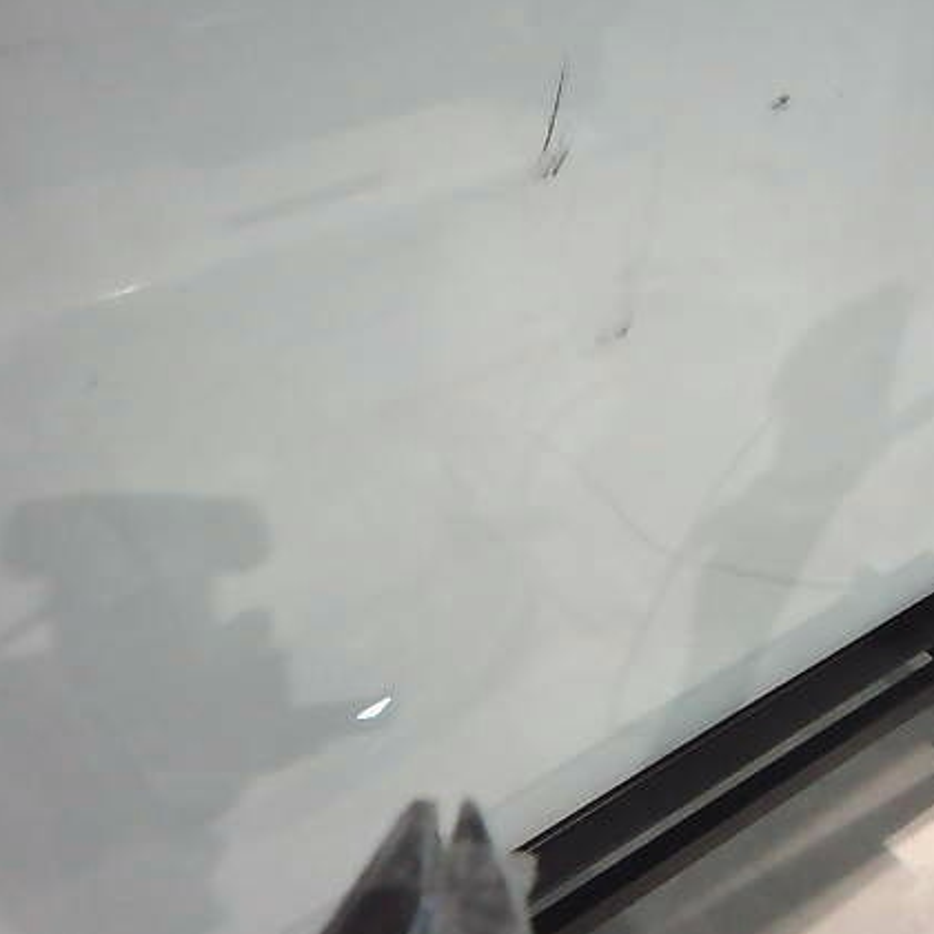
lateral offset of the whiteboard at <413, 347> from the gripper fingers? Tell me briefly.
=> Estimate: 0.042 metres left.
Along the approach axis only, how far from the fingertips to the whiteboard at <413, 347>? Tell me briefly.
=> Around 0.280 metres to go.
